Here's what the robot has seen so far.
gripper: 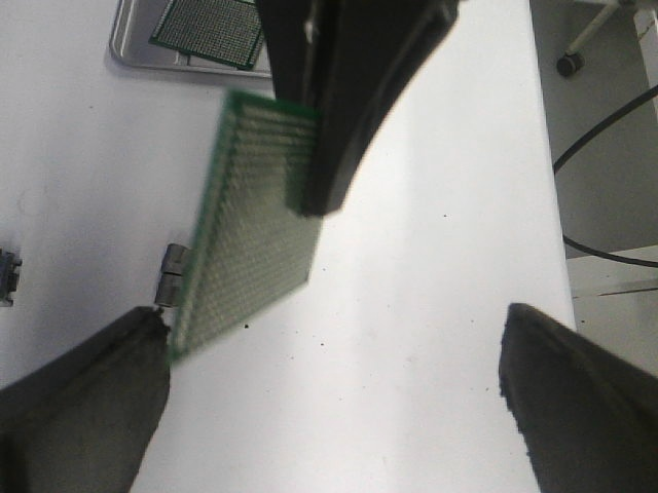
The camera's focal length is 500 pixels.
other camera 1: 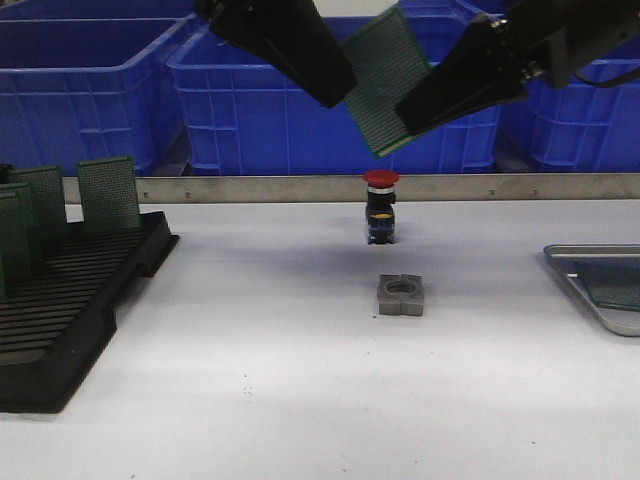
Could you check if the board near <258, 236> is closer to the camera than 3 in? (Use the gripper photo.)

No.

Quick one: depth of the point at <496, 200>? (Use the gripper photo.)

14.0 in.

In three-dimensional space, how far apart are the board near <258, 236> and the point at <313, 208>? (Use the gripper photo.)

1.0 in.

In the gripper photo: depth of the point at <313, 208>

5.7 in.

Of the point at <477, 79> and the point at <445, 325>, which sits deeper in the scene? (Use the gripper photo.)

The point at <477, 79>.

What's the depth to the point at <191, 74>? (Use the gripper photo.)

14.6 in.

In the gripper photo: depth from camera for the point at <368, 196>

13.8 in.

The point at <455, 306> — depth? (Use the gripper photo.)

12.8 in.

